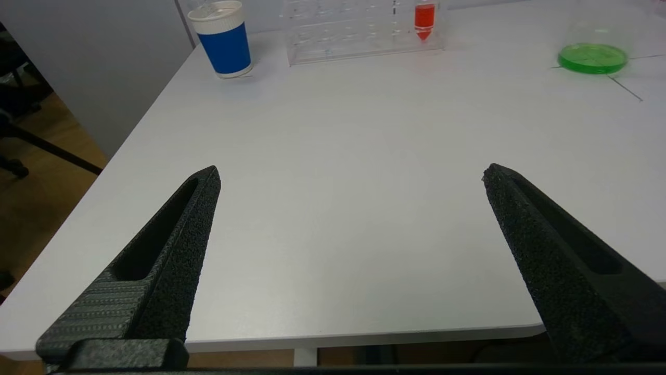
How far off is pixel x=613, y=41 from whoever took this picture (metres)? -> 0.39 metres
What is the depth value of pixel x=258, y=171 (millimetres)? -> 351 millimetres
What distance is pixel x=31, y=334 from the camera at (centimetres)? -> 25 centimetres
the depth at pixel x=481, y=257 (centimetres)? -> 25 centimetres
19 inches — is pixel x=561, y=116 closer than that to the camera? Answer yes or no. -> yes
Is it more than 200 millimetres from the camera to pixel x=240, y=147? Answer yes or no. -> yes
